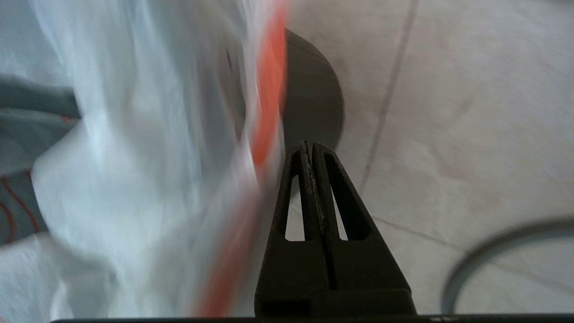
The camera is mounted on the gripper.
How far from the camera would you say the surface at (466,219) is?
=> Roughly 299 mm
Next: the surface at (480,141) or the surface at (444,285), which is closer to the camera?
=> The surface at (480,141)
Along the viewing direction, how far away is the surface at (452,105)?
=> Roughly 278 mm
